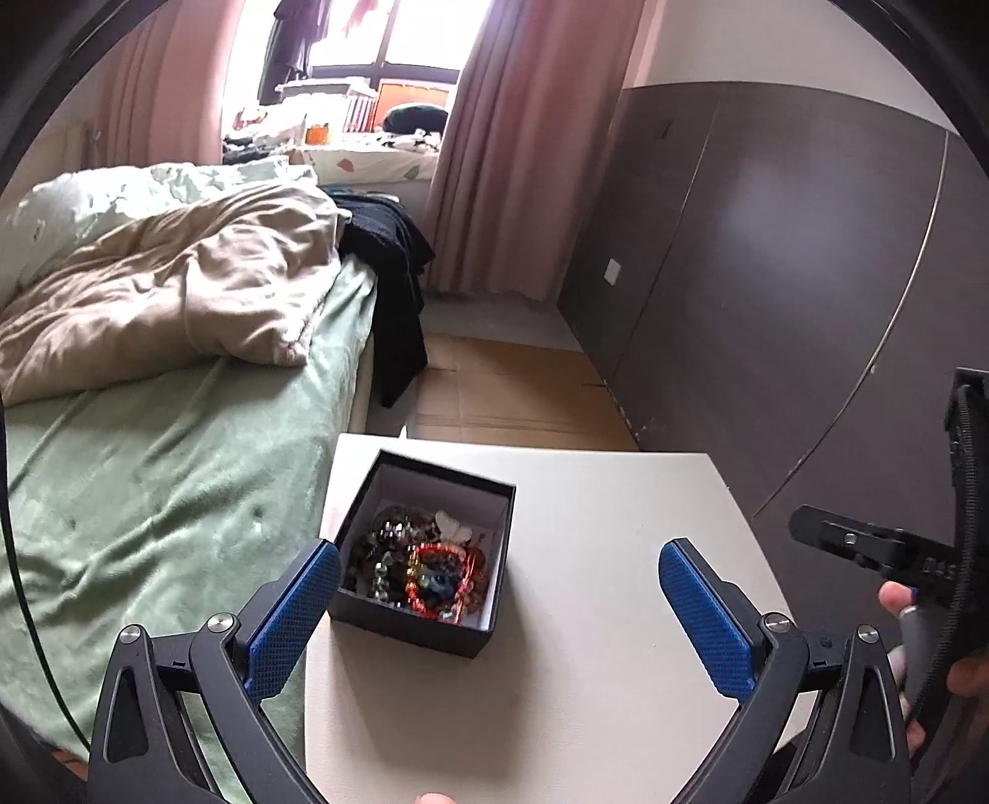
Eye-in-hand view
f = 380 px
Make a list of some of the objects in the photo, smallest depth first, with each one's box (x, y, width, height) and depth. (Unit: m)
- red beaded bracelet: [405, 542, 70, 82]; 0.236 m
- black open box: [329, 451, 186, 207]; 0.289 m
- black cloth: [322, 188, 113, 220]; 0.755 m
- black cloth: [221, 145, 53, 20]; 1.055 m
- brown cardboard sheet: [410, 333, 227, 118]; 1.199 m

